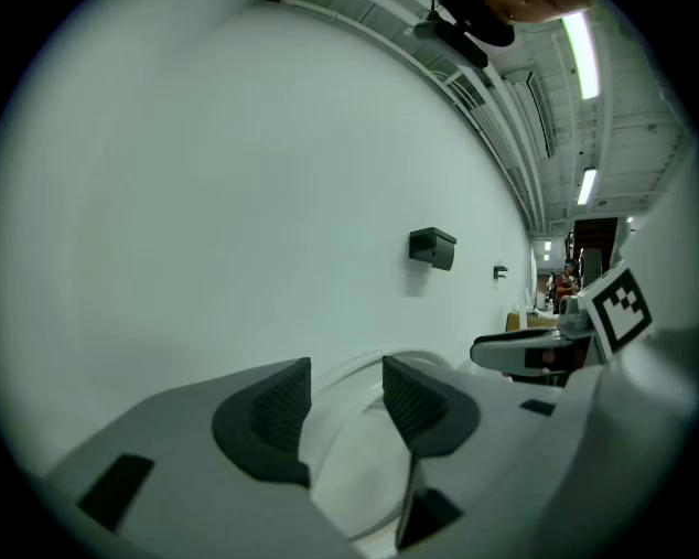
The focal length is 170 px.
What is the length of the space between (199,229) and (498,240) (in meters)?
2.001

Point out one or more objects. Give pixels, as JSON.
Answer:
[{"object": "white seat", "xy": [352, 465]}]

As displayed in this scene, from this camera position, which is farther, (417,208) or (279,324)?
(417,208)

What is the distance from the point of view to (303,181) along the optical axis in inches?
15.60

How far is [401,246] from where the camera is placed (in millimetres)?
572

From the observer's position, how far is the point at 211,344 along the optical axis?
0.993 ft

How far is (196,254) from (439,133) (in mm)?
1303

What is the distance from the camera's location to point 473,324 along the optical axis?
3.062 ft

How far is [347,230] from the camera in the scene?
46.4cm

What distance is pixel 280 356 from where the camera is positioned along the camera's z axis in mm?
383

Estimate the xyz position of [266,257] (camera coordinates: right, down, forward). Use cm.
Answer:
(-19.5, -5.2, 36.4)

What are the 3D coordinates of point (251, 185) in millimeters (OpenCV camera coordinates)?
(-236, -227, 335)

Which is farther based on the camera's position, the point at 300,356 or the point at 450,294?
the point at 450,294

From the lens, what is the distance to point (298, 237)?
1.308 feet

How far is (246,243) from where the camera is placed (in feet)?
1.116

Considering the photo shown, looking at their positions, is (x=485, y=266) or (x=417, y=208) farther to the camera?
(x=485, y=266)

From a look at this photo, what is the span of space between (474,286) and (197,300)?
129.0 centimetres

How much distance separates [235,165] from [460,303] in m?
1.100
